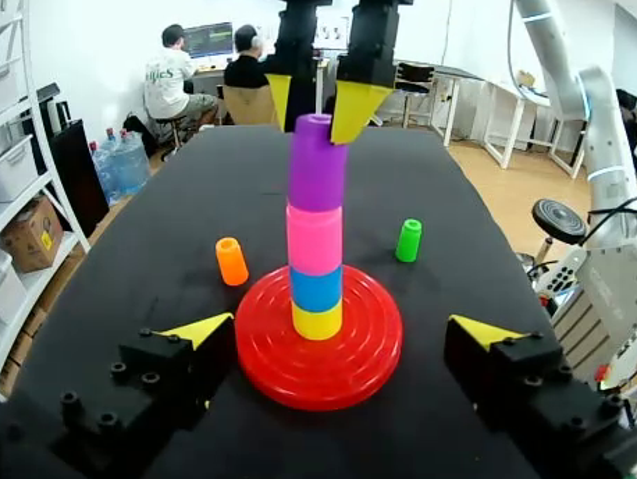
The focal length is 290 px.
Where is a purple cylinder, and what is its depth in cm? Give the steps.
Position in the image: (316, 160)
Edge pixels: (315, 211), (321, 114)
Span in pixels = sqrt((321 - 315)^2 + (211 - 114)^2) = 97 px
Actual span ≈ 5.9 cm
Distance from the camera = focal length * actual span / span in pixels = 290 * 5.9 / 97 = 17.6 cm
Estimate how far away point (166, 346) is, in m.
0.065
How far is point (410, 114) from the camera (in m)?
3.130
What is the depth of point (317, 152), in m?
0.164
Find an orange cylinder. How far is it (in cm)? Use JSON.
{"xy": [232, 265], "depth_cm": 31.6}
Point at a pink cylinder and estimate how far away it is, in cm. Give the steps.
Position in the image: (313, 233)
Edge pixels: (288, 239), (341, 239)
Span in pixels = 341 - 288 = 53 px
Actual span ≈ 3.6 cm
Distance from the camera = focal length * actual span / span in pixels = 290 * 3.6 / 53 = 19.7 cm
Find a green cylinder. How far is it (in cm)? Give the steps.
Position in the image: (412, 230)
Edge pixels: (404, 262), (413, 218)
Span in pixels = sqrt((413 - 404)^2 + (262 - 218)^2) = 45 px
Actual span ≈ 5.8 cm
Distance from the camera = focal length * actual span / span in pixels = 290 * 5.8 / 45 = 37.4 cm
